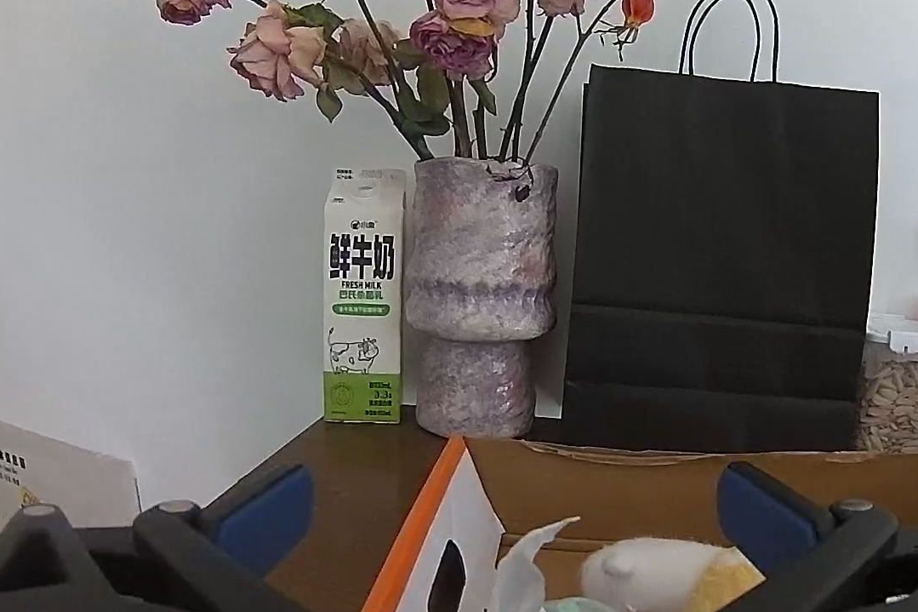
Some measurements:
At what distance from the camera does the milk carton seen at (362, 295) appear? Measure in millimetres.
566 millimetres
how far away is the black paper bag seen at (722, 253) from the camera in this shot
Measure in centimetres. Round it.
51 centimetres
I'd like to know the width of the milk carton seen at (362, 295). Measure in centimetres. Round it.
7 centimetres
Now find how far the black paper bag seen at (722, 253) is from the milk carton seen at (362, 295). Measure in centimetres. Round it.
32 centimetres
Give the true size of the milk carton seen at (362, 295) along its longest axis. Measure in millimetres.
237 millimetres
